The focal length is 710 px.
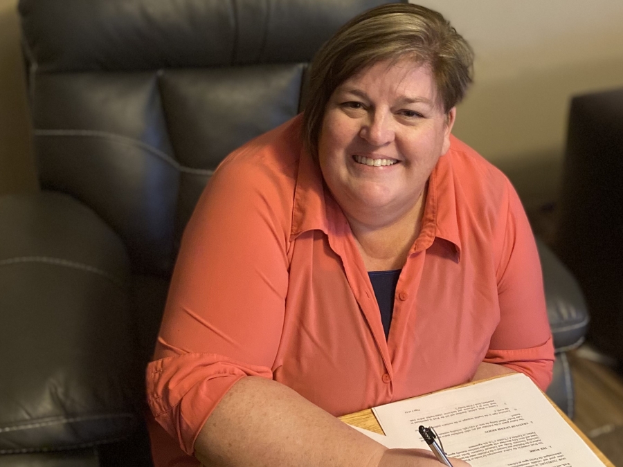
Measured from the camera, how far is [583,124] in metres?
1.90

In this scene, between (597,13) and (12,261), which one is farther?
(597,13)

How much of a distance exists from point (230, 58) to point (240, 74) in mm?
40

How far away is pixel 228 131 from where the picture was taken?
1541 mm

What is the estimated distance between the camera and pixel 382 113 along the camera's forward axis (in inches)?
38.0

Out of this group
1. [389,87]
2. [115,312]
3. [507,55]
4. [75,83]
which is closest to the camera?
[389,87]

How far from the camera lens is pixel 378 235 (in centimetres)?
109

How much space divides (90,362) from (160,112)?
2.06 feet

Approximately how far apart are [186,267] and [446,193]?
0.41 metres

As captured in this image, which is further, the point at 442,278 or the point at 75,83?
the point at 75,83

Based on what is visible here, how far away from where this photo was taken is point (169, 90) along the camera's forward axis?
1515 mm

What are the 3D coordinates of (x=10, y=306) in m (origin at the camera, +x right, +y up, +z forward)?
(-0.48, -0.12, 1.15)

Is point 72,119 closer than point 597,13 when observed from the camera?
Yes

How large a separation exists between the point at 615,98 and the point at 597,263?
0.46m

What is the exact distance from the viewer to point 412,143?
0.98 m

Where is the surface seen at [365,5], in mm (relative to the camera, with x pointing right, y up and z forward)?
(117, 493, 1520)

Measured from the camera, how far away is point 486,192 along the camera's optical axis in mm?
1116

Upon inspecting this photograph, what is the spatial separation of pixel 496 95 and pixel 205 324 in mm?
1619

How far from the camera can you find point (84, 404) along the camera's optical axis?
1.06m

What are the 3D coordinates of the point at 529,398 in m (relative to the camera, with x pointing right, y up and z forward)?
(0.31, -0.23, 0.99)

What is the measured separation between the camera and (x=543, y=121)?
240 centimetres

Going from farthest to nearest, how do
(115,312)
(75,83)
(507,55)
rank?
(507,55) > (75,83) > (115,312)

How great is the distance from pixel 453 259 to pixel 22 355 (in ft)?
2.19
